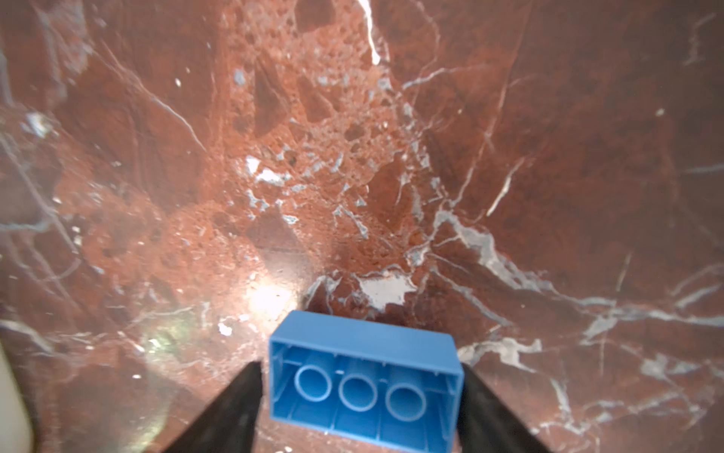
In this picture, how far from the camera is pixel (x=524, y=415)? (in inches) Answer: 4.0 inches
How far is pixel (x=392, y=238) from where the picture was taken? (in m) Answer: 0.098 metres
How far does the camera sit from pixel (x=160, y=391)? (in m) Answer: 0.135 metres
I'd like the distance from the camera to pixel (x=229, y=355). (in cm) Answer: 12.2 centimetres
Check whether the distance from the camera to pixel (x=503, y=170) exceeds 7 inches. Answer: no
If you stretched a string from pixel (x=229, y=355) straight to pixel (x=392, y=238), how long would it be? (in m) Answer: 0.095 metres
